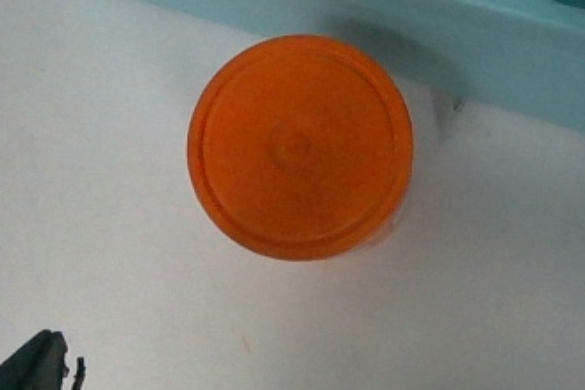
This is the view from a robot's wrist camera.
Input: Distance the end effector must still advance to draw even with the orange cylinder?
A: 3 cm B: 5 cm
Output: B: 5 cm
